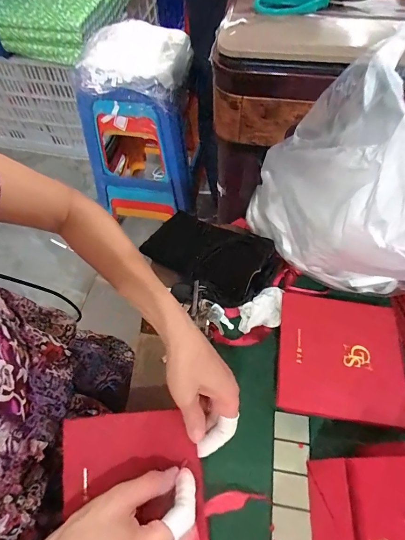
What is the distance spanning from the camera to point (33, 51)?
106.8cm

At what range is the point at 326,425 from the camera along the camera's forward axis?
1.277 ft

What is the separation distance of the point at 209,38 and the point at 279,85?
0.681 meters

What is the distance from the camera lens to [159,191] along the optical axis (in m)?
1.017

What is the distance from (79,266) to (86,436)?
927 millimetres

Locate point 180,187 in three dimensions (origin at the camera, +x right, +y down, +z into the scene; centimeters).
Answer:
(-7.1, -26.1, 103.4)

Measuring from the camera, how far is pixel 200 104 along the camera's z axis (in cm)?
91.4

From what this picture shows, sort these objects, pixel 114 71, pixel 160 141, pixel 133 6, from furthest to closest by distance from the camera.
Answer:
1. pixel 133 6
2. pixel 160 141
3. pixel 114 71

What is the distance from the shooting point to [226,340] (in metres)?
0.434

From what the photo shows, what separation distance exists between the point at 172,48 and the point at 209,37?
15.8 centimetres

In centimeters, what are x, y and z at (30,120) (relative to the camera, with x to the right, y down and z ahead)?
(-70.2, -61.1, 132.1)

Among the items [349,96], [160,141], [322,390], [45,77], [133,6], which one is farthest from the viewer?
[133,6]

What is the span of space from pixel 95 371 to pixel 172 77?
671mm

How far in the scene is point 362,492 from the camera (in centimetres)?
29.8

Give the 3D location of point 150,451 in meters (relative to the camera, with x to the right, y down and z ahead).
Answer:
(-0.054, 0.187, 0.341)

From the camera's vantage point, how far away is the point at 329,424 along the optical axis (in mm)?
389

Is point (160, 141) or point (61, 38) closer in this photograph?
point (160, 141)

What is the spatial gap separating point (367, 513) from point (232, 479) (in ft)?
0.434

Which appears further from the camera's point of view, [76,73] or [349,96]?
[76,73]

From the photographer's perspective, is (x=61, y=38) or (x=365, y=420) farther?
(x=61, y=38)

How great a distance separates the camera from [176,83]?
788 millimetres

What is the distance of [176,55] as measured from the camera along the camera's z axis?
0.821 m

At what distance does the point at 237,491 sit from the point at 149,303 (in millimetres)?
219
